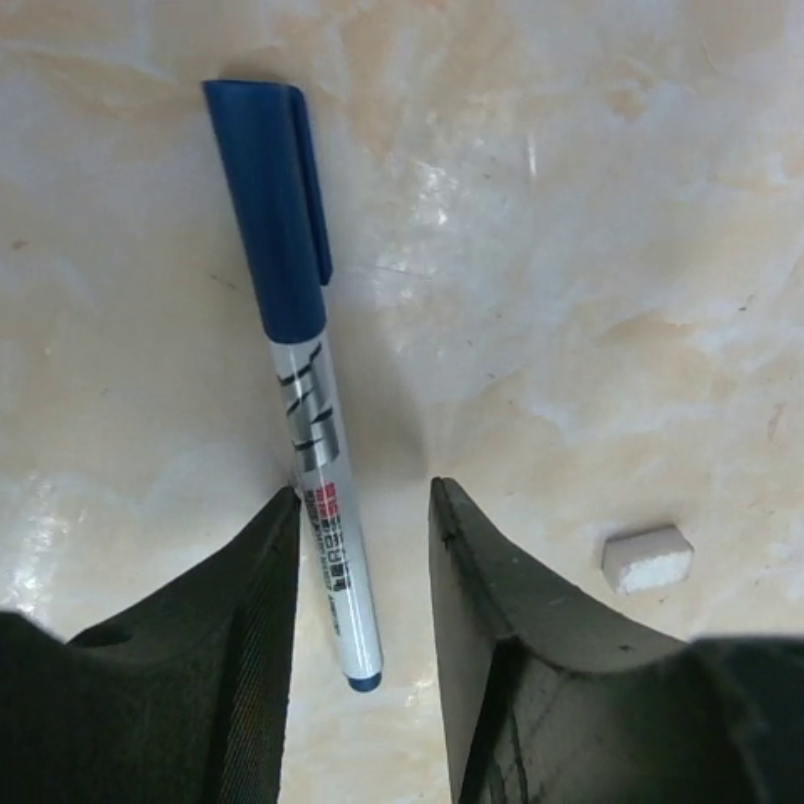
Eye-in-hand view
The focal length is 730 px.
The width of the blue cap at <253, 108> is 1.4 cm.
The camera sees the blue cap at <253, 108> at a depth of 10.4 cm.
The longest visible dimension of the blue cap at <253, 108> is 4.2 cm.
